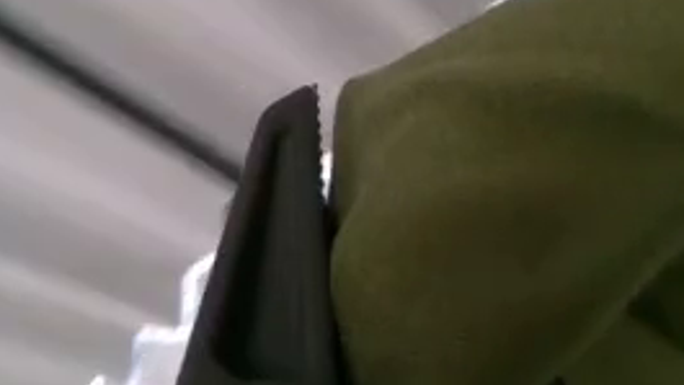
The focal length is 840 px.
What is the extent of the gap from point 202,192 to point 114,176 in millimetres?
172

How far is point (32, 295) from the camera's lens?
58.88 inches

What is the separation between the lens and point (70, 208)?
140.9cm

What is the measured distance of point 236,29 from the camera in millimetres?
1291

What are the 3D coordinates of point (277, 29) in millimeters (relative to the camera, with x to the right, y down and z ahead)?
(-107, -262, 1319)

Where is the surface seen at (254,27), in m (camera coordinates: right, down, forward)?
(-0.143, -0.263, 1.302)

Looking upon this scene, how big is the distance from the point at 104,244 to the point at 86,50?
428 mm

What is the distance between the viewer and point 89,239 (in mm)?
1470

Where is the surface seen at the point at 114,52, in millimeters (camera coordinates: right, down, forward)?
(-348, -212, 1228)

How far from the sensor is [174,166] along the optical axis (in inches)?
56.62

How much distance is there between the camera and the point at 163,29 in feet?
4.068

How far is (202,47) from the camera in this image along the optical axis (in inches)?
50.97

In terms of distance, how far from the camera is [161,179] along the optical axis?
1446 millimetres

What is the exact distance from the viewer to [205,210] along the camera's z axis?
59.95 inches
